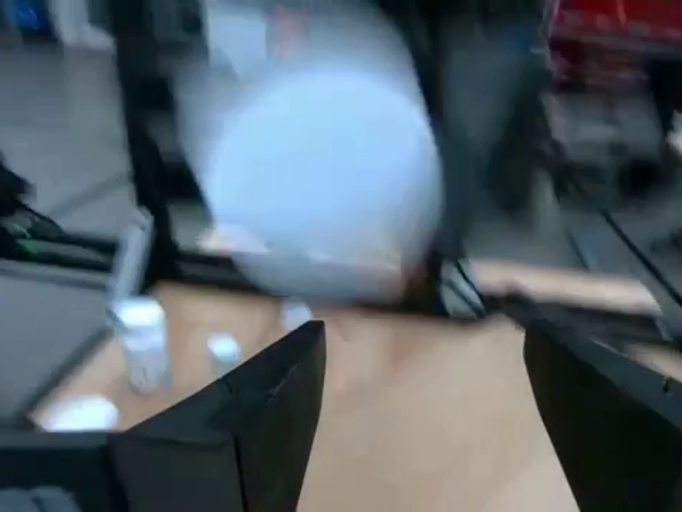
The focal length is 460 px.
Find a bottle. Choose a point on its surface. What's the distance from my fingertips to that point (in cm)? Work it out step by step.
Where the fingertips would meet: pixel (424, 336), depth ≈ 10.9 cm
Bottle: pixel (139, 317), depth ≈ 43.6 cm
Forward = object depth − fingertip depth = 43.6 − 10.9 = 32.7 cm
Right of the fingertips ≈ -24.0 cm
Down from the fingertips ≈ 3.8 cm
Distance = √(forward² + right² + down²) = √(32.7² + (-24.0)² + 3.8²) = 40.7 cm
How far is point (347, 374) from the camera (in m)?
0.516
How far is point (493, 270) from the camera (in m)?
0.758
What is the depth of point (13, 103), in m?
4.061
